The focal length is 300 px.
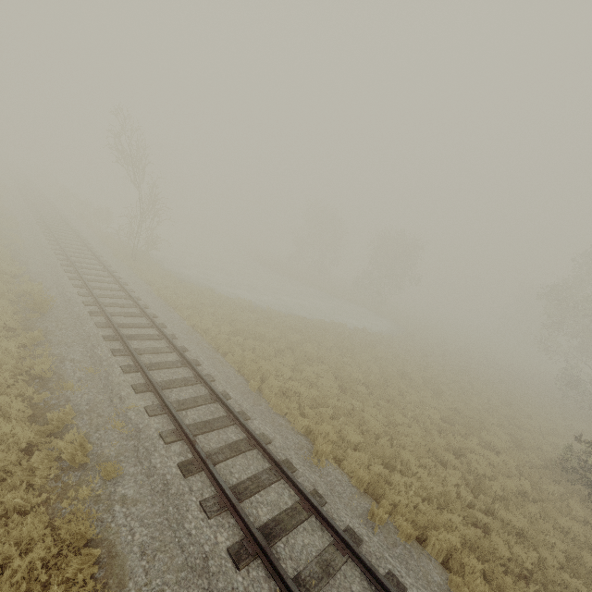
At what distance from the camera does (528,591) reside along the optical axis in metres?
6.78

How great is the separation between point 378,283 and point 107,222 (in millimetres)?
33302

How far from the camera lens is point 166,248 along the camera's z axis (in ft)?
108

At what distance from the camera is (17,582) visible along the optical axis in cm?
425

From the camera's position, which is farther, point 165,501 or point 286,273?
point 286,273

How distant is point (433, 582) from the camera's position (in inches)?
236

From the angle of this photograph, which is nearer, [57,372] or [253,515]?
[253,515]

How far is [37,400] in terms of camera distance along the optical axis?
7074 mm

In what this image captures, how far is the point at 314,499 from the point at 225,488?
6.47 ft

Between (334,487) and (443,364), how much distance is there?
19.4 metres

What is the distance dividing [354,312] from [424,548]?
29006 mm

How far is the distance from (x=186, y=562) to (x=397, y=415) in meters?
9.77

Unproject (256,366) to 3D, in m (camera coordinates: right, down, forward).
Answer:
(-1.55, 2.78, 11.65)

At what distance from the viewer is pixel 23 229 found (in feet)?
62.1

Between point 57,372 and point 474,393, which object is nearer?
point 57,372

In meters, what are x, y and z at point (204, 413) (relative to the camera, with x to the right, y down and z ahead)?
(-2.52, 3.24, 8.20)

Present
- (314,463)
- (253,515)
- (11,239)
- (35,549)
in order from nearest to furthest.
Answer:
(35,549) < (253,515) < (314,463) < (11,239)

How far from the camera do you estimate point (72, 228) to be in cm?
2220

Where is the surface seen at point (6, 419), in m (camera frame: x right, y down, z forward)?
(-5.98, 2.55, 6.10)

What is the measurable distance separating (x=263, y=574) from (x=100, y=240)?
25.5 m

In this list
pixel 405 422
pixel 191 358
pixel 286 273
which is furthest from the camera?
pixel 286 273
